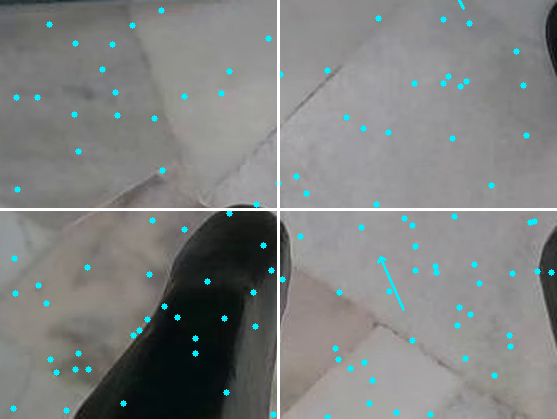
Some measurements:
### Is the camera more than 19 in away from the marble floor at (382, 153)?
yes

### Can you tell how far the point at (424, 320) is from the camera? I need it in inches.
24.6

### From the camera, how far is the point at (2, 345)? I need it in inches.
31.8

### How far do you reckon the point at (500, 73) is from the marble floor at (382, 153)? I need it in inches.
5.2

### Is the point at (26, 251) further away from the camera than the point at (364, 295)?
yes

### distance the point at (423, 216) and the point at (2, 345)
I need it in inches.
21.1

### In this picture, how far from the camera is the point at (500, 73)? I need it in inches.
22.1

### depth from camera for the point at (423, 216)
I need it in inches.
23.9

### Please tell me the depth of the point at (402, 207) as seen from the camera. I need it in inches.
24.1

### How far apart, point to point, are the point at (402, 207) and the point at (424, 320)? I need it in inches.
4.6

